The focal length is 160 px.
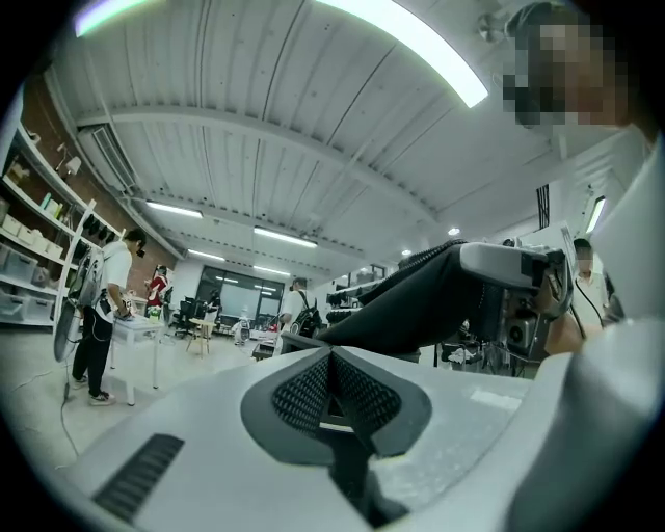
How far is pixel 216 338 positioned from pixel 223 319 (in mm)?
680

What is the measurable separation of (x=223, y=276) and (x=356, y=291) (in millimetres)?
4475

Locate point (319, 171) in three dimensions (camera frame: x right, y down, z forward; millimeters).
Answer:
(-156, -1228, 1829)

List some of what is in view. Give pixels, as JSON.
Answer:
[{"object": "garment", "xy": [416, 301]}]

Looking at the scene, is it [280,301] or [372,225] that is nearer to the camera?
[372,225]

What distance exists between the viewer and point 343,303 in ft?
11.168

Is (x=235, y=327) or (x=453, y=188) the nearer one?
(x=453, y=188)

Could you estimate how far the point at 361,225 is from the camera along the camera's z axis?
2.875 metres

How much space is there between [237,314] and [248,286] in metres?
1.008

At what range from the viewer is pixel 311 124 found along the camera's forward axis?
4.053 ft

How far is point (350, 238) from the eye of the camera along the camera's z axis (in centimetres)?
336.3

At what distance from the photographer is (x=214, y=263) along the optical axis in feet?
15.144

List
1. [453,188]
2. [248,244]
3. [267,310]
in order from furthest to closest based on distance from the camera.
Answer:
[267,310] → [248,244] → [453,188]

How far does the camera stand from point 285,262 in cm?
489.6

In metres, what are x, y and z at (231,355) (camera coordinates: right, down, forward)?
(-2.394, 2.109, 3.086)

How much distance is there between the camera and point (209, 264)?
4589mm

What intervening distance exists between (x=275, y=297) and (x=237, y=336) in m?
1.734

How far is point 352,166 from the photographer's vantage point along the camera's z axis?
1.525 m
